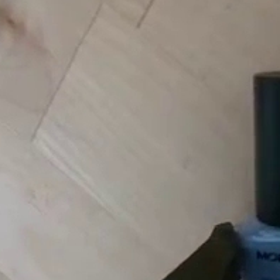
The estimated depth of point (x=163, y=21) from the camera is 8.8 cm.
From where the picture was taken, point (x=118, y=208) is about 10.1 cm away.
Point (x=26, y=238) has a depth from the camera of 11.4 cm.
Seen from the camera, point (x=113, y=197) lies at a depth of 10.0 cm.
